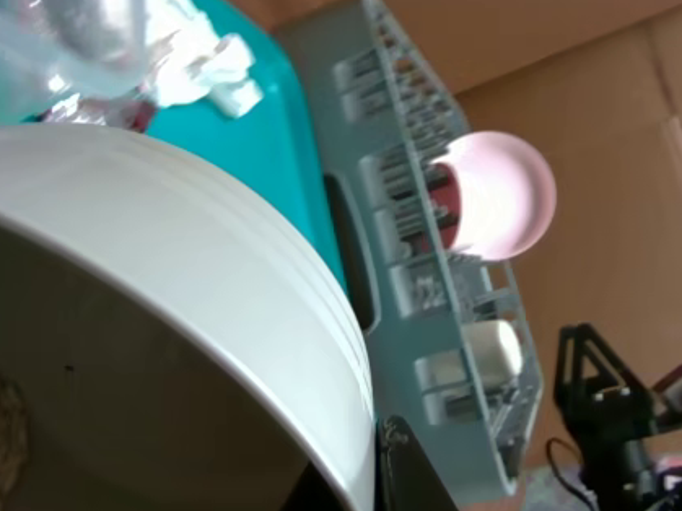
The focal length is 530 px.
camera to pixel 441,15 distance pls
83.1 centimeters
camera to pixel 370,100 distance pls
49.3 centimeters
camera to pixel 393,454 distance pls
7.5 centimeters
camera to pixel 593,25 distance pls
95.7 centimeters
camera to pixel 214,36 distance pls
38.2 centimeters
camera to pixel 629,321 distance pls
94.9 centimeters
